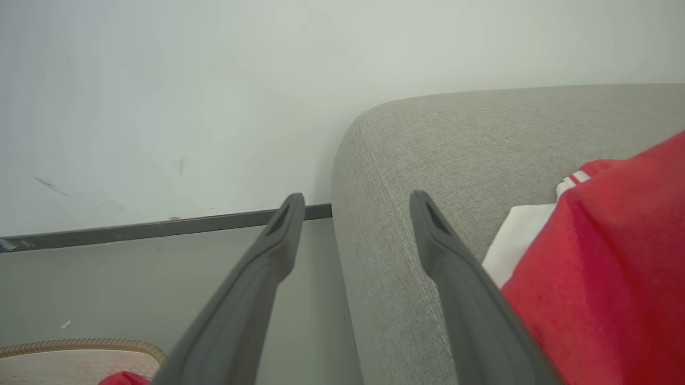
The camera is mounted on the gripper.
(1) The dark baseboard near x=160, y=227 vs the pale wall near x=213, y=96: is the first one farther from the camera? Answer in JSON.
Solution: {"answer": true}
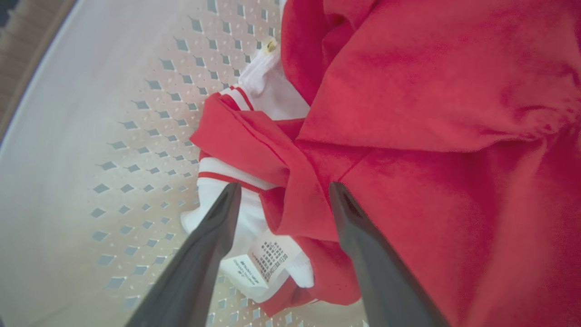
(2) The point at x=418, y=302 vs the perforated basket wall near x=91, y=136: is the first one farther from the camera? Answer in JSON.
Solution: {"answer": false}
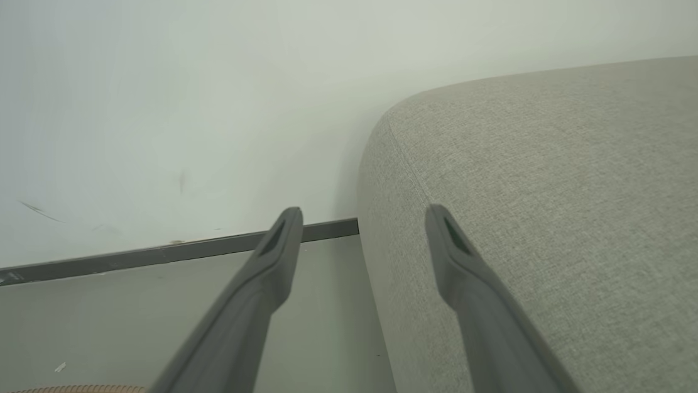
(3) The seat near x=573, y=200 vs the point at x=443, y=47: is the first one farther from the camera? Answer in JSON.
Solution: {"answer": false}
